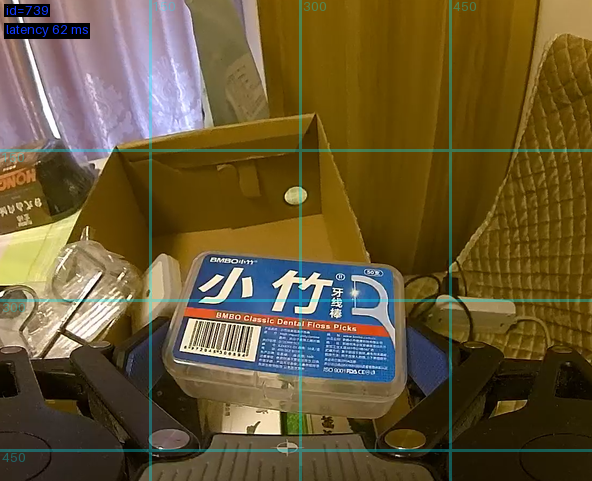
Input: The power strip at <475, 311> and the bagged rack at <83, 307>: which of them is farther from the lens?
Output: The power strip.
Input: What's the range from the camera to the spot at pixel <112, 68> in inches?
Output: 49 inches.
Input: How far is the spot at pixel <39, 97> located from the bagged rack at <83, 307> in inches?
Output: 58 inches.
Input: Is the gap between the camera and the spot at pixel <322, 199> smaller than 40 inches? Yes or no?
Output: Yes.
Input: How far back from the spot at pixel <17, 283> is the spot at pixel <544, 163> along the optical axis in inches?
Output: 6 inches.
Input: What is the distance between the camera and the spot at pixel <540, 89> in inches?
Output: 21 inches.
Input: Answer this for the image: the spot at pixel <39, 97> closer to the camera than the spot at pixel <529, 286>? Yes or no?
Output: No.
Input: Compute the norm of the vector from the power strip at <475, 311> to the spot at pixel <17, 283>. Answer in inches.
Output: 28 inches.
